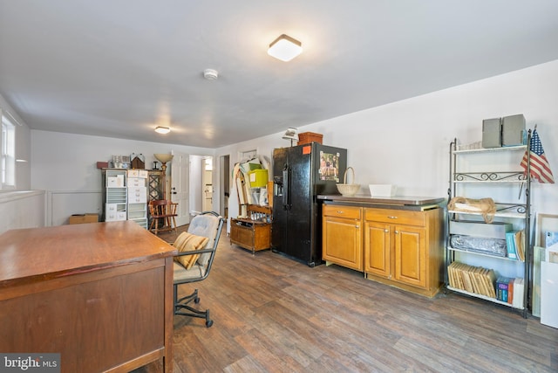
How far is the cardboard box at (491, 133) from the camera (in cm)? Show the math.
Edge pixels: (492, 118), (491, 148)
Actual size ≈ 30.0 cm
Size in the image = sqrt((492 - 491)^2 + (148 - 118)^2) = 30 px
Focal length ≈ 250 px
Depth = focal length * actual size / size in the image = 250 * 30.0 / 30 = 250.0 cm
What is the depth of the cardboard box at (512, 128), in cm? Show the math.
Edge pixels: (514, 114), (514, 146)
Actual size ≈ 30.0 cm
Size in the image = 146 - 114 = 32 px
Depth = focal length * actual size / size in the image = 250 * 30.0 / 32 = 234.4 cm
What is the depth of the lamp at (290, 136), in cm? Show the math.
Edge pixels: (294, 127), (284, 139)
Actual size ≈ 27.0 cm
Size in the image = sqrt((294 - 284)^2 + (139 - 127)^2) = 16 px
Depth = focal length * actual size / size in the image = 250 * 27.0 / 16 = 421.9 cm
